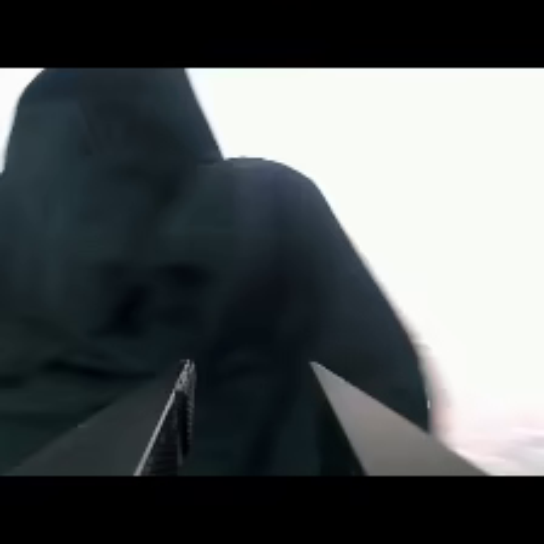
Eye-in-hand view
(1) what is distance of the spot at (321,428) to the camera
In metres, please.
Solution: About 0.149 m.
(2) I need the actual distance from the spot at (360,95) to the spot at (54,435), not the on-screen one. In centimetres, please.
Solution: About 23.6 cm.
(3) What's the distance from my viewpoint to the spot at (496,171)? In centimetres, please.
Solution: About 26.5 cm.
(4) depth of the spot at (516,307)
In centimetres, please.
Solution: About 27.0 cm.
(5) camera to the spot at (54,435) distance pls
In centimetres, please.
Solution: About 28.3 cm.
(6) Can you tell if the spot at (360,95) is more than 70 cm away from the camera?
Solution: Nope.
